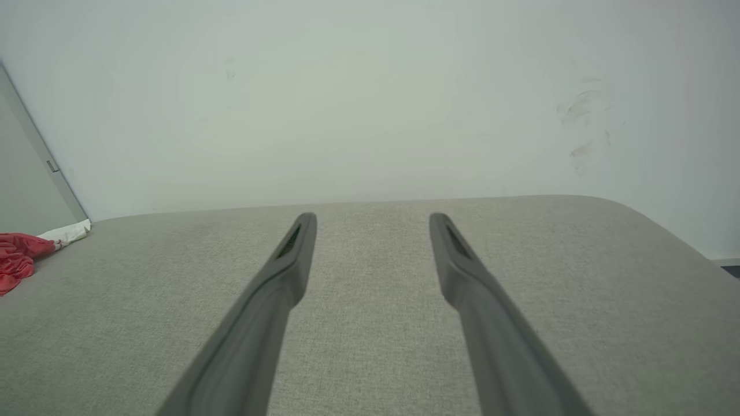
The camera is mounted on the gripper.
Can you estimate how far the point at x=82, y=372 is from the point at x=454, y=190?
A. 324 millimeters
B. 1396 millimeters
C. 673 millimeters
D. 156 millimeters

C. 673 millimeters

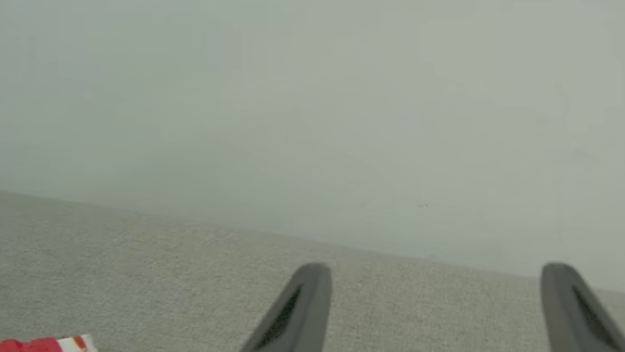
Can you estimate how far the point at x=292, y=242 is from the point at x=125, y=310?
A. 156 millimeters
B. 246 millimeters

A. 156 millimeters

